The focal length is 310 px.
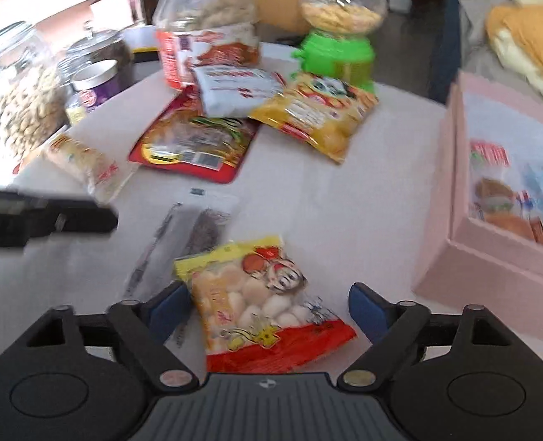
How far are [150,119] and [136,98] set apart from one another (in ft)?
0.205

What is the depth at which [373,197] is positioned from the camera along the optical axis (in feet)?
0.680

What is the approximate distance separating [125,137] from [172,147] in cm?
7.0

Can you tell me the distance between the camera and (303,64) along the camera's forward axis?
0.294m

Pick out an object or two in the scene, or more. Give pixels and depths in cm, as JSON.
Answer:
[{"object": "white bag", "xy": [238, 90], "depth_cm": 25.4}, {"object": "yellow bag", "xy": [317, 115], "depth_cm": 23.3}, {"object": "red bag", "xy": [192, 144], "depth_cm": 23.4}, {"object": "pink box", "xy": [514, 223], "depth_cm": 15.7}, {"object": "large jar", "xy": [204, 23], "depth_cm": 25.1}]

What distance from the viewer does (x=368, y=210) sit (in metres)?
0.200

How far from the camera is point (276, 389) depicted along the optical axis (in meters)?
0.052

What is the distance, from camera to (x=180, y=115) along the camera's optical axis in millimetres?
251

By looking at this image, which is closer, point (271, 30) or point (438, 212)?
point (438, 212)

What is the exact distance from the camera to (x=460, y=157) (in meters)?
0.147

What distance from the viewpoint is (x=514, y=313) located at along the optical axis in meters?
0.128

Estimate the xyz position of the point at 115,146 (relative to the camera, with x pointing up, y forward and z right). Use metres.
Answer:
(0.068, 0.256, -0.144)

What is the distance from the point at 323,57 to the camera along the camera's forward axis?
0.890 feet

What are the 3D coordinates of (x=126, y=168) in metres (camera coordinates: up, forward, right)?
(0.042, 0.234, -0.119)

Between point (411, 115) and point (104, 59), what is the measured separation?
549 millimetres

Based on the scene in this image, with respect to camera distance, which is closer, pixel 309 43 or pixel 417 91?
pixel 309 43

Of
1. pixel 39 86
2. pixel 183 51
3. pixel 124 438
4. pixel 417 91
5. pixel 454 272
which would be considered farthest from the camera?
pixel 417 91

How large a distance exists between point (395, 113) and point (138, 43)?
0.759 metres
